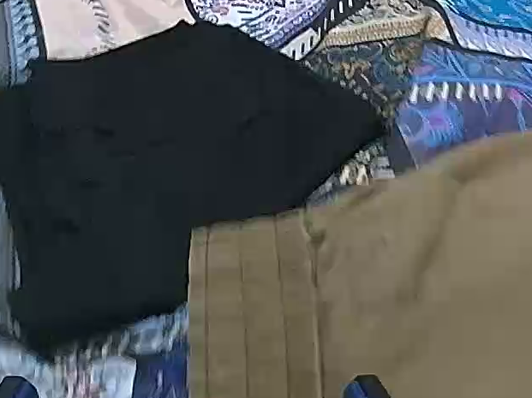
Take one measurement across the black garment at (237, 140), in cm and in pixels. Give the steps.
Real size: about 25.1 cm
Endpoints: (9, 218), (361, 99)
Apparent size = sqrt((361 - 9)^2 + (218 - 99)^2) = 372 px
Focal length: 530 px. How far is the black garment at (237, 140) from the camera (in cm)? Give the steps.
Distance = focal length * real size / apparent size = 530 * 25.1 / 372 = 35.8 cm
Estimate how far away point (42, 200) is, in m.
0.349
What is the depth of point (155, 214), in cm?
33.4
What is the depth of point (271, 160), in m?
0.339
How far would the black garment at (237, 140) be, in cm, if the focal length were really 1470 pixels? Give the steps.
Distance = focal length * real size / apparent size = 1470 * 25.1 / 372 = 99.2 cm
